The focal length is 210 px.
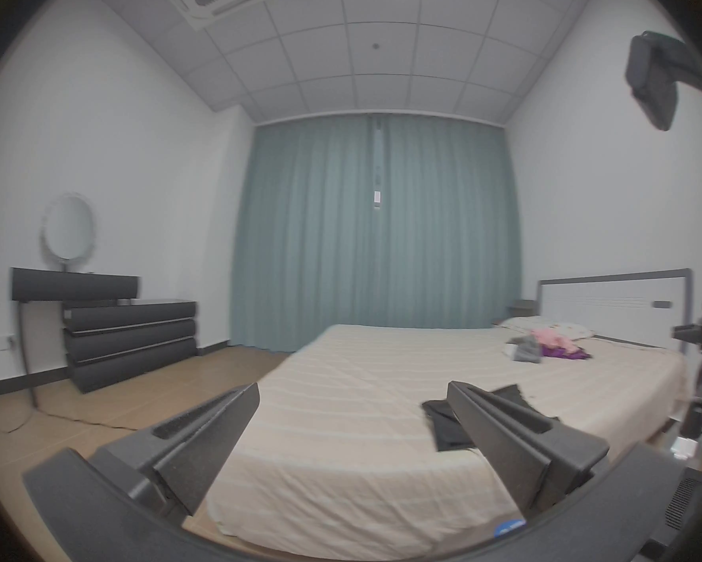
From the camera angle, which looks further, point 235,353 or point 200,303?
point 235,353

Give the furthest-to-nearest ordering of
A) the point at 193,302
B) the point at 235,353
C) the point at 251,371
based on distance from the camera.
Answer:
the point at 235,353
the point at 193,302
the point at 251,371

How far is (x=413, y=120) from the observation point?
6.778ft

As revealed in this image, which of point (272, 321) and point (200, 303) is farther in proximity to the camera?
point (272, 321)

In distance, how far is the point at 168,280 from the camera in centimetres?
166.9

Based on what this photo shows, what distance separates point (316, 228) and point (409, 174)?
3.817ft

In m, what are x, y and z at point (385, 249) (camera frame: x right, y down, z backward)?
(0.347, -0.316, -2.023)

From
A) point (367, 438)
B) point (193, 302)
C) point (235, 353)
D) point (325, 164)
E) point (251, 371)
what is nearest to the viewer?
point (367, 438)

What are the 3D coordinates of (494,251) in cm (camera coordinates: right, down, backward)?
(151.8, -32.1, -189.8)

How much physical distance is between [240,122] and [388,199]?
83.25 inches

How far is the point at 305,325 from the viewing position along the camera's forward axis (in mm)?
2089

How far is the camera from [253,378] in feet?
4.588

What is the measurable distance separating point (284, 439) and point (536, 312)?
2.270 m

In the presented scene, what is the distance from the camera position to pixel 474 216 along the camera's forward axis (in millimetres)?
1932

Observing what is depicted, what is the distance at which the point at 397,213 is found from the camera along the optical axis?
2.025 m

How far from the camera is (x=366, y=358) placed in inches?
33.97

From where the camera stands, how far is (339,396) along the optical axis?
51.5 cm

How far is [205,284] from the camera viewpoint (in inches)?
72.64

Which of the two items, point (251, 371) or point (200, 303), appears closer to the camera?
point (251, 371)

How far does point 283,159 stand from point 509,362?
2.836m

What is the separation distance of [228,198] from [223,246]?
56.5 centimetres

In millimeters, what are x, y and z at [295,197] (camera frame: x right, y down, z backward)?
(-619, -934, -2178)

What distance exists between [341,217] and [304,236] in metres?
0.436
